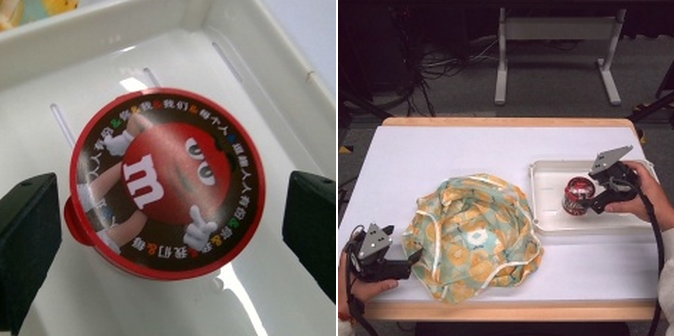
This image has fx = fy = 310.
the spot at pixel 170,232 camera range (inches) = 3.7
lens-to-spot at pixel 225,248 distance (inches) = 3.8
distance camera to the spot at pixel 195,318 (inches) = 6.3
